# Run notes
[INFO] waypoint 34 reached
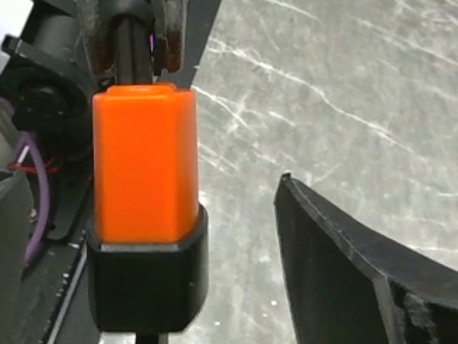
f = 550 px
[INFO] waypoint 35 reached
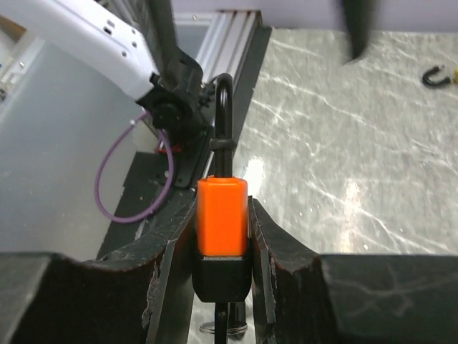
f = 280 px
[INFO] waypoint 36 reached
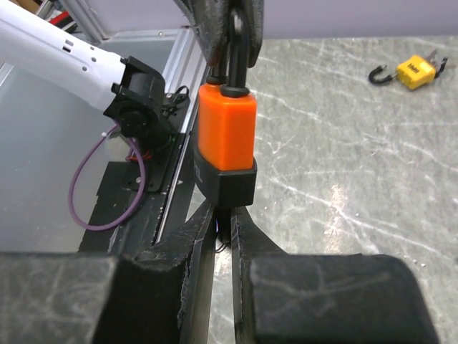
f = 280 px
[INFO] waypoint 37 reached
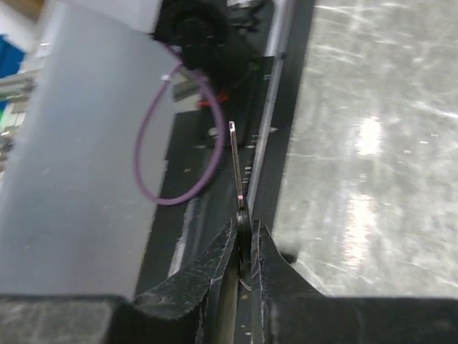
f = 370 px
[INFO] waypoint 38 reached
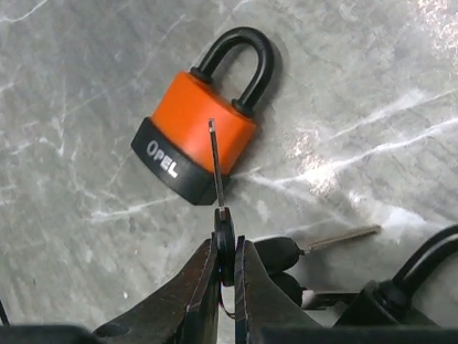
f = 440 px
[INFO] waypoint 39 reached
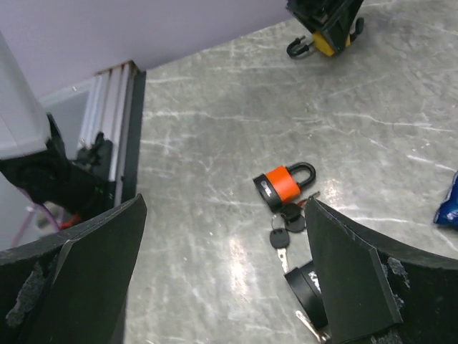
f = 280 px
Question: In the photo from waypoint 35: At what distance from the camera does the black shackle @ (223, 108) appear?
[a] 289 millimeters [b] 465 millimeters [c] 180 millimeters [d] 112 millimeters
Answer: d

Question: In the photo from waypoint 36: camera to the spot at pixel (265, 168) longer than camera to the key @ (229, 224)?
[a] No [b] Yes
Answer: b

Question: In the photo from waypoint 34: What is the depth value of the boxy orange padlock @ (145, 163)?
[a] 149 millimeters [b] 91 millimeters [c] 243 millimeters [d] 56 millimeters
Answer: b

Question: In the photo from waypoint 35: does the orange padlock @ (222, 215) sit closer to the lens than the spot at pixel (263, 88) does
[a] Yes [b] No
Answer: a

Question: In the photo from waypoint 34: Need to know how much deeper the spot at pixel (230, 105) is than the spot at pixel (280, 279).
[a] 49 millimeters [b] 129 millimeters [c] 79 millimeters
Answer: c

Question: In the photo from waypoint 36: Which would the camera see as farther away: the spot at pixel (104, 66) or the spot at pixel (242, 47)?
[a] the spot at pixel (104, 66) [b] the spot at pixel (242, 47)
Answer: a

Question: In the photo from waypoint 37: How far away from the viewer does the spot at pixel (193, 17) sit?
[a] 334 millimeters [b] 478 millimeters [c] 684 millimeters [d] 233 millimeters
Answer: a

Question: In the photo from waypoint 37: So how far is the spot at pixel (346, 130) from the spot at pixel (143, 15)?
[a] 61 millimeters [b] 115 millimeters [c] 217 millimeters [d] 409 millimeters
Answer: c

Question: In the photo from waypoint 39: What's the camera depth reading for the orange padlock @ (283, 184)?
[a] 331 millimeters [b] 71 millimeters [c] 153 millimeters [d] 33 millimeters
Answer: a

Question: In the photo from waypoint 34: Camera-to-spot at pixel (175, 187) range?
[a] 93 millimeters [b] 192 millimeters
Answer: a

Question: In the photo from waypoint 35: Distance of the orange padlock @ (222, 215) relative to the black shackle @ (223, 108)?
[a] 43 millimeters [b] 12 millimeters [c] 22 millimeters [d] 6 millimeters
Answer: a

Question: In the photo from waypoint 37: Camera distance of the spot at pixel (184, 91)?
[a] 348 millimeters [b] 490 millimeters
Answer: b

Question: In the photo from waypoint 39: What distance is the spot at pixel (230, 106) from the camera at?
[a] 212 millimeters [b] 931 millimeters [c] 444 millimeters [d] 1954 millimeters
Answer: c

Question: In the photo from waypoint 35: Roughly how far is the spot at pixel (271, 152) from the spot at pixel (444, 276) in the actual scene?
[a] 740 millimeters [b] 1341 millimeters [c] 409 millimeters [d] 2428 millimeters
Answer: c

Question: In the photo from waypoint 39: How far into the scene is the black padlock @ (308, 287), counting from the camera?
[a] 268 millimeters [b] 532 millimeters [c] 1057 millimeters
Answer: a

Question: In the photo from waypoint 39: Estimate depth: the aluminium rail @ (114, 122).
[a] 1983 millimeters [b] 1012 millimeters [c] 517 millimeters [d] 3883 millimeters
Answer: c

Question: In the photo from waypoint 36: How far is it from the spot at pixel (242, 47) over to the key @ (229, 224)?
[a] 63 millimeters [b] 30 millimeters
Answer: a

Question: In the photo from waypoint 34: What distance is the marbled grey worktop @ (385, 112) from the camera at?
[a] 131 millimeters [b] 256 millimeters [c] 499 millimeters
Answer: c

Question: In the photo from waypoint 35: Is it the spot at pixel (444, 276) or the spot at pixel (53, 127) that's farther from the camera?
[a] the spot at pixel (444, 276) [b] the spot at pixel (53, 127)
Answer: b

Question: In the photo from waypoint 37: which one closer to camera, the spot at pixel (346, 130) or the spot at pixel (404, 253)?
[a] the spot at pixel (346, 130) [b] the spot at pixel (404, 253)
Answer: b

